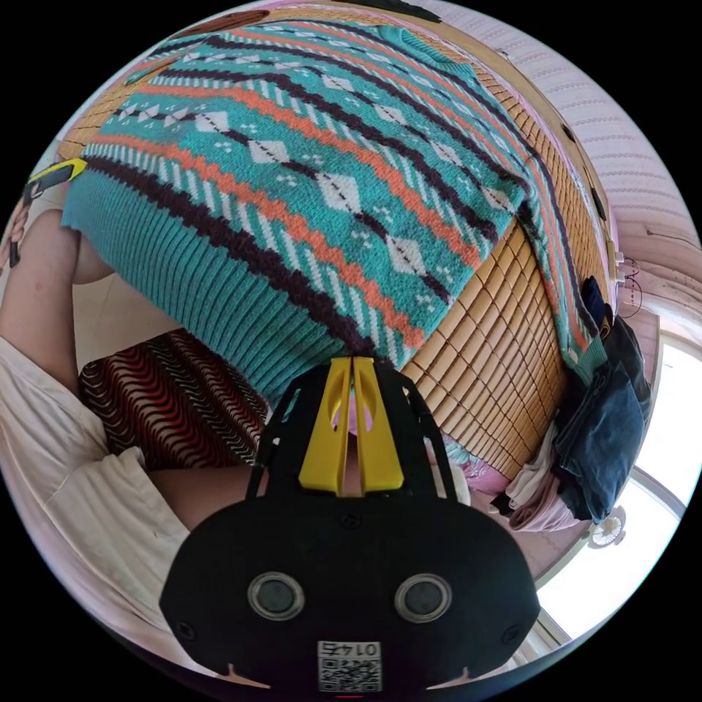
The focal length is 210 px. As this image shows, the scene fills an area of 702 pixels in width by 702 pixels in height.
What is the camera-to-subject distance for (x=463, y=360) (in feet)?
0.70

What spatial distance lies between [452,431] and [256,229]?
0.989ft

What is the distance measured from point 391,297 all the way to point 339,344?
57mm

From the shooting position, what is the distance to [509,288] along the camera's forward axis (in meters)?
0.21

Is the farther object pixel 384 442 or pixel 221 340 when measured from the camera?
pixel 221 340

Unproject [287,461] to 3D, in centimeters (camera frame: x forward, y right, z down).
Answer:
(6.4, -2.2, 3.6)

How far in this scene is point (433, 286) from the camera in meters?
0.16

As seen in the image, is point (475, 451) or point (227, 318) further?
point (475, 451)

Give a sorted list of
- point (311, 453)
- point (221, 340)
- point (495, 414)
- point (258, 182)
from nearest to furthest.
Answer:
point (311, 453), point (258, 182), point (221, 340), point (495, 414)

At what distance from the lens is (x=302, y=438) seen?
72 mm

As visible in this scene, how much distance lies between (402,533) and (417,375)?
0.17 meters

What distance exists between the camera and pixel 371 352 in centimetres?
17.0

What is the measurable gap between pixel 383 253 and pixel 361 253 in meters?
0.02

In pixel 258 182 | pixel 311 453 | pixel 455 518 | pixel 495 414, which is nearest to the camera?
pixel 455 518

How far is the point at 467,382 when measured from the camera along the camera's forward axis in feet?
0.74

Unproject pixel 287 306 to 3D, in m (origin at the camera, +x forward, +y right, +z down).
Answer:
(0.145, -0.048, -0.038)

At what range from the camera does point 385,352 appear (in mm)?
172

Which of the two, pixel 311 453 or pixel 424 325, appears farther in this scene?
pixel 424 325

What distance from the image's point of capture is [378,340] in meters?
0.17

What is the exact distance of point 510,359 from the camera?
0.783 feet

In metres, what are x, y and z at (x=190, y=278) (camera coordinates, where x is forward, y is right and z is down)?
(0.126, -0.129, -0.063)

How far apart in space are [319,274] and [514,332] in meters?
0.26

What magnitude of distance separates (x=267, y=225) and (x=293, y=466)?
0.503ft
